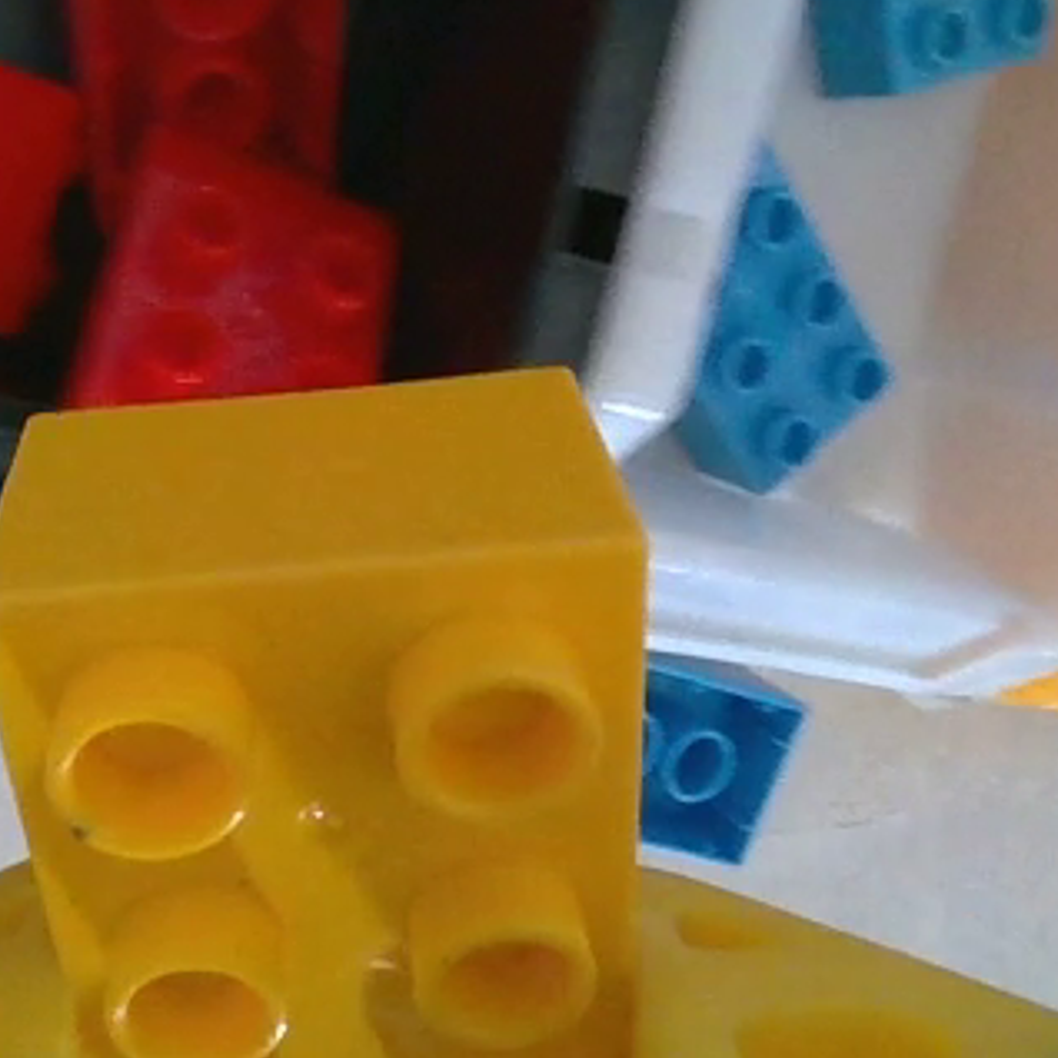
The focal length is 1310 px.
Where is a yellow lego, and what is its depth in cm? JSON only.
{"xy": [314, 640], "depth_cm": 6.5}
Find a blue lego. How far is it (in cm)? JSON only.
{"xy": [793, 364], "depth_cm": 21.6}
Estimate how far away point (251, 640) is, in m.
0.064
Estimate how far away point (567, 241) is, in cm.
13.5
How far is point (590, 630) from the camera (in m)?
0.065
